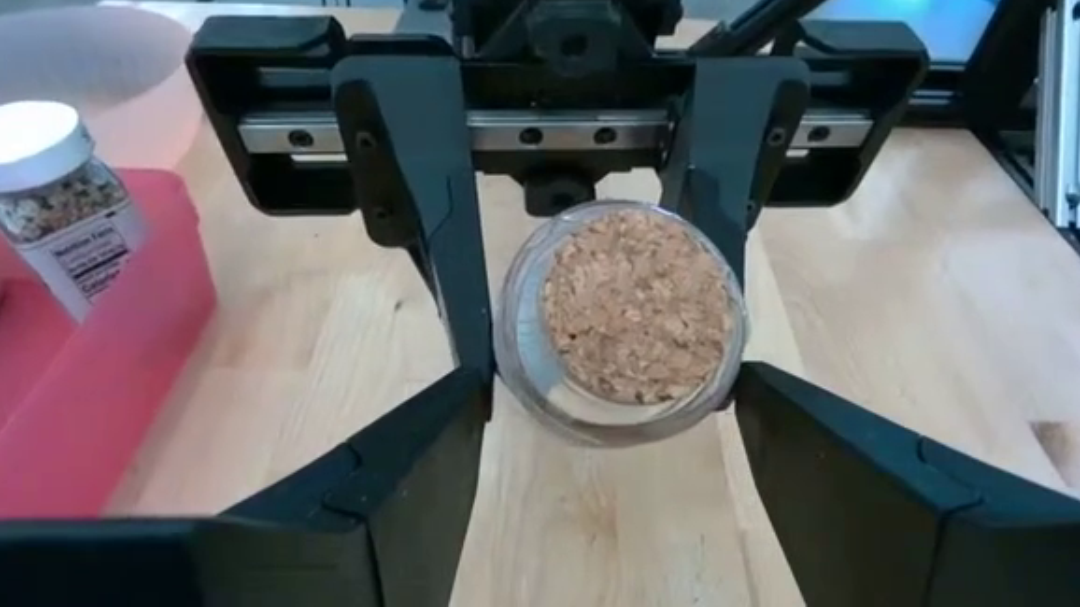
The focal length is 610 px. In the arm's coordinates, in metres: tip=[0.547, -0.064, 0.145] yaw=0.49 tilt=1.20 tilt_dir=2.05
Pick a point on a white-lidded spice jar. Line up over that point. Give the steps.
White-lidded spice jar: pixel (25, 165)
Going straight down, the gripper lands at: (606, 382)
Offset right in the image ~ -0.193 m
Offset up in the image ~ 0.113 m
Image right, in the arm's axes = (cos(yaw), sin(yaw)) = (cos(0.49), sin(0.49)) = (0.882, 0.471)
Image up, in the arm's axes = (-sin(yaw), cos(yaw)) = (-0.471, 0.882)
Move = offset right * image right + offset up * image up = -0.193 * (0.882, 0.471) + 0.113 * (-0.471, 0.882) = (-0.223, 0.009) m
Target = tip + move = (0.547, -0.064) + (-0.223, 0.009) = (0.324, -0.055) m
Length of the move = sqrt((-0.223)**2 + 0.009**2) = 0.223 m
Lined up before the move (within 0.02 m)? 0.223 >= 0.02, so no
